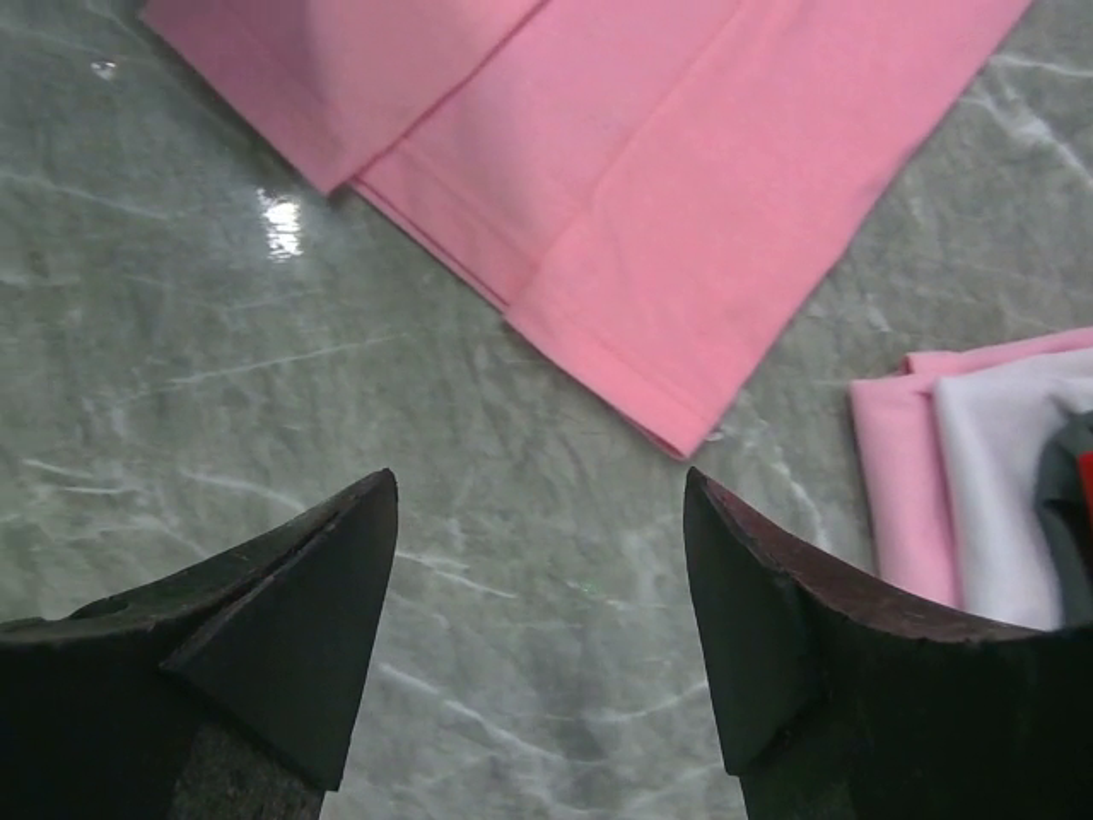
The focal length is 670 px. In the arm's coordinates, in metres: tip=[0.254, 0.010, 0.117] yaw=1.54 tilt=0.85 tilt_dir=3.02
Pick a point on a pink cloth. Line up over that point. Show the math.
Pink cloth: at (642, 175)
Going straight down, the gripper lands at: (518, 445)
Offset right in the picture: about 0.048 m
Offset up in the picture: about 0.106 m
Picture right, in the arm's axes = (cos(yaw), sin(yaw)) = (cos(1.54), sin(1.54)) = (0.031, 1.000)
Picture up, in the arm's axes = (-sin(yaw), cos(yaw)) = (-1.000, 0.031)
Move = offset right * picture right + offset up * picture up = 0.048 * (0.031, 1.000) + 0.106 * (-1.000, 0.031) = (-0.105, 0.051) m
Target = tip + move = (0.254, 0.010) + (-0.105, 0.051) = (0.149, 0.061) m
Length of the move = sqrt((-0.105)^2 + 0.051^2) = 0.117 m
Lined up before moving (within 0.02 m)? 0.117 >= 0.02, so no
